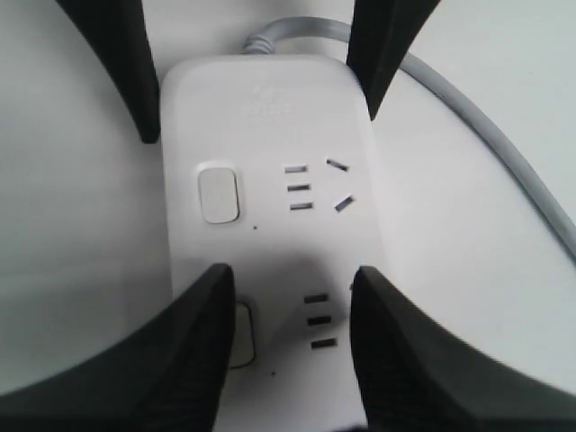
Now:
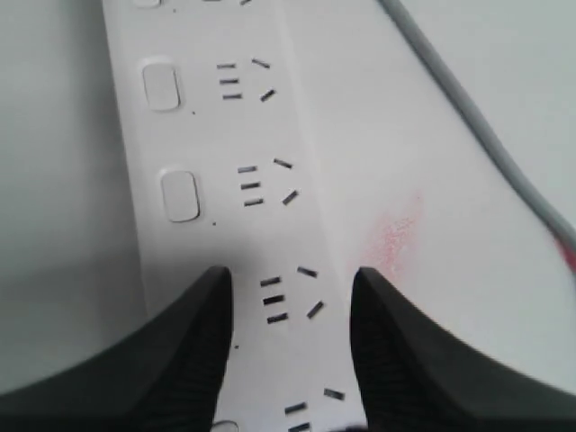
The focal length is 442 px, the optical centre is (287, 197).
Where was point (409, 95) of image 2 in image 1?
[540, 283]
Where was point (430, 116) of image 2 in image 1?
[567, 311]
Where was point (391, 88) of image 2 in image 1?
[515, 274]
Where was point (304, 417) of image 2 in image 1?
out of view
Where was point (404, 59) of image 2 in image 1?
[533, 232]
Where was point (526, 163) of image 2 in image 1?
out of view
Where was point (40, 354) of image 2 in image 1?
out of view
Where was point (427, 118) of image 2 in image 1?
[563, 314]
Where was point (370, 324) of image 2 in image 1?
on the gripper
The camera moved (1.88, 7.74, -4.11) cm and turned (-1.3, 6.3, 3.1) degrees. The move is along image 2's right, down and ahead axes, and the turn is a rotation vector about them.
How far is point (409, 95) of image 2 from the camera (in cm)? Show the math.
Match in image 1: (540, 283)
Lens distortion: small
Without the rotation = (540, 283) rotated by (1.3, -6.3, -3.1) degrees = (482, 257)
Shift in y = 257 - 95 = 162 px
Pixels from centre = 257 - 197 = 60 px
Depth = (focal length * move down - pixels from centre * move ahead) / shift = (442 * 7.74 - 60 * (-4.11)) / 162 = (3421.08 - (-246.6)) / 162 = 3667.68 / 162 = 22.6 cm
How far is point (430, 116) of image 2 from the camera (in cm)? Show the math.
Match in image 1: (567, 311)
Lens distortion: small
Without the rotation = (567, 311) rotated by (1.3, -6.3, -3.1) degrees = (507, 281)
Shift in y = 281 - 116 = 165 px
Pixels from centre = 281 - 197 = 84 px
Depth = (focal length * move down - pixels from centre * move ahead) / shift = (442 * 7.74 - 84 * (-4.11)) / 165 = (3421.08 - (-345.24)) / 165 = 3766.32 / 165 = 22.8 cm
